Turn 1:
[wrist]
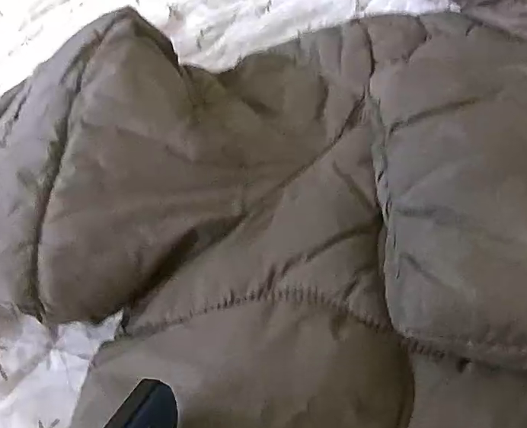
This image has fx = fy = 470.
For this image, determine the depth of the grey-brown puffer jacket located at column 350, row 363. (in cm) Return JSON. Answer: {"value_cm": 12.4}
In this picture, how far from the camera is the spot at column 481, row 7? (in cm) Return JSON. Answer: {"value_cm": 26.2}
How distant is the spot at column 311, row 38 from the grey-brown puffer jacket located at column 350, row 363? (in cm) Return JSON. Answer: {"value_cm": 20.8}
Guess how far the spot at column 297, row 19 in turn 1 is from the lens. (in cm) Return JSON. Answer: {"value_cm": 33.0}
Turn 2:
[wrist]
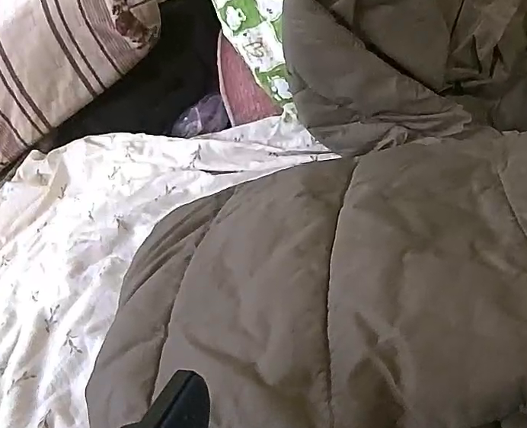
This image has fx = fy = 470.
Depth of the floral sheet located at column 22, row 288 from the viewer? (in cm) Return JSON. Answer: {"value_cm": 39.4}
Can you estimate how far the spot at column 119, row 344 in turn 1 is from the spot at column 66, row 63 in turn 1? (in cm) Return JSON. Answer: {"value_cm": 14.2}
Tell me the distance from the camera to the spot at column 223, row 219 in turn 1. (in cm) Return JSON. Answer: {"value_cm": 16.3}
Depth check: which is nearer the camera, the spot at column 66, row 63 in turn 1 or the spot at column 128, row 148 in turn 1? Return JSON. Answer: {"value": "spot at column 128, row 148 in turn 1"}
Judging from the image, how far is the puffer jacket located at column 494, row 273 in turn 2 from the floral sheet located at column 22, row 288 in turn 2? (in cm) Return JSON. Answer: {"value_cm": 40.0}
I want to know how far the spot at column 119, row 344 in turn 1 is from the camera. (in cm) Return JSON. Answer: {"value_cm": 15.3}
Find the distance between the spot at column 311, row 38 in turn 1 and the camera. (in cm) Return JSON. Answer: {"value_cm": 27.0}
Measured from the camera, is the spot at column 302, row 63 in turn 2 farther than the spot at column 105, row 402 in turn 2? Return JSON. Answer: {"value": true}
